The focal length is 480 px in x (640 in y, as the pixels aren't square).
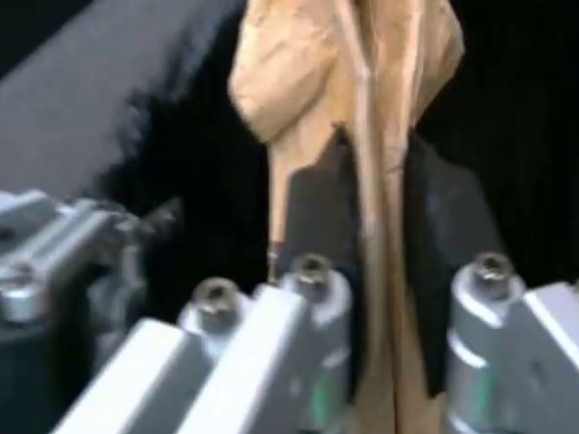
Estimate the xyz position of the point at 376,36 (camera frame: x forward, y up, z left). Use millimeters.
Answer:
(122, 36, -23)

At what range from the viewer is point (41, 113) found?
63.2 centimetres

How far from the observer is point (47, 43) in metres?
0.600

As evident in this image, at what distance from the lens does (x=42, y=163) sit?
666mm

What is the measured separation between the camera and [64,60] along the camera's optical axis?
2.016ft

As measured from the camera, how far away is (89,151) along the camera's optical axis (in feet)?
2.269

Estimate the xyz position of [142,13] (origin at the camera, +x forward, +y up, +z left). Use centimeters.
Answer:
(63.6, 20.3, 19.3)

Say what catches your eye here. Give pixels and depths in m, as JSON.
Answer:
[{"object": "paper bag", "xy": [348, 8], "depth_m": 0.117}]

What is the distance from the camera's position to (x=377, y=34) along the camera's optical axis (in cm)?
12.1

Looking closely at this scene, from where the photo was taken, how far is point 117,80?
663mm

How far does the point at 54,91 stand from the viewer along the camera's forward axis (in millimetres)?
626
